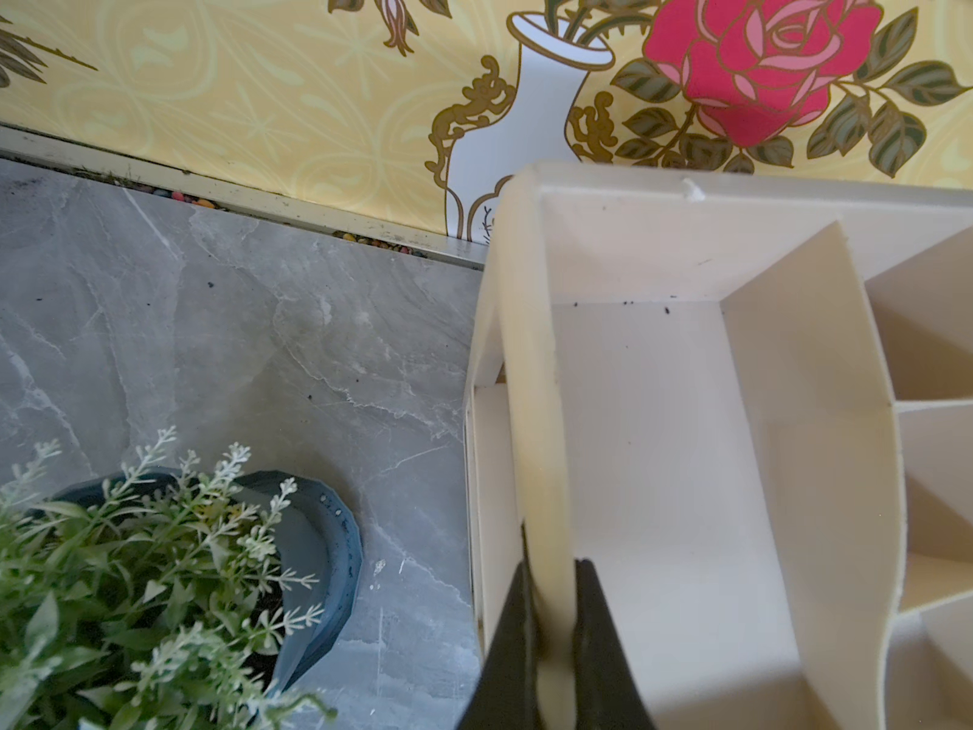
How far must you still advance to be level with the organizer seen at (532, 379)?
1.5 cm.
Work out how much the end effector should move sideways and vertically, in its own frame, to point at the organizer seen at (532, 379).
0.3 cm left, then 4.3 cm up.
